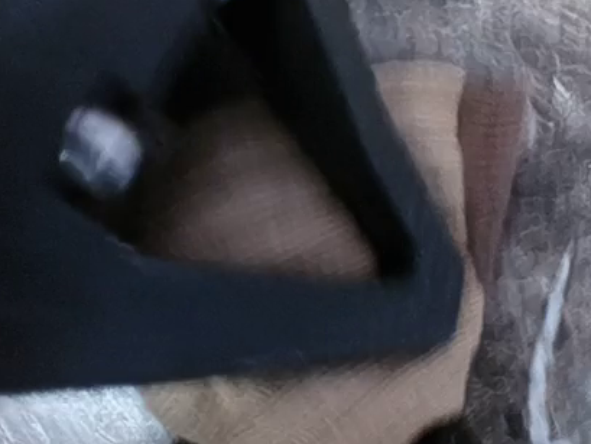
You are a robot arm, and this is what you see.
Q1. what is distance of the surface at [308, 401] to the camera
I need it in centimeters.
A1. It's roughly 6.1 centimeters from the lens.

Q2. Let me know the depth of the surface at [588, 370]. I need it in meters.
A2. Looks like 0.094 meters.

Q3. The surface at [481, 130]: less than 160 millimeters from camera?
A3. yes

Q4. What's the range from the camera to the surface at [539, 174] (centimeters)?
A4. It's roughly 9.8 centimeters from the lens.

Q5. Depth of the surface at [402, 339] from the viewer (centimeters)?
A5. That's 6.5 centimeters.

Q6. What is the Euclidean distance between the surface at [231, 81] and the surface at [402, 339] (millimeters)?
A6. Looks like 41 millimeters.

